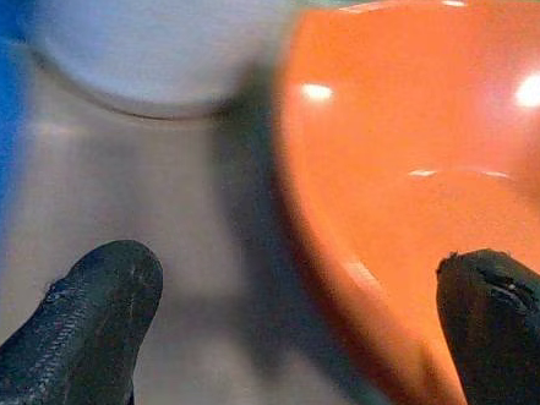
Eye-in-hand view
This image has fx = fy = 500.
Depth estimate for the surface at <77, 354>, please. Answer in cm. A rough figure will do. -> around 6cm
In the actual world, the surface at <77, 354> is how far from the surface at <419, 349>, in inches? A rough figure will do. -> around 3in
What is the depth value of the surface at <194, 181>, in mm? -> around 205mm
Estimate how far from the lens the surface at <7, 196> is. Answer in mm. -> around 186mm
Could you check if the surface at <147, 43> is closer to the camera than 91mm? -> no
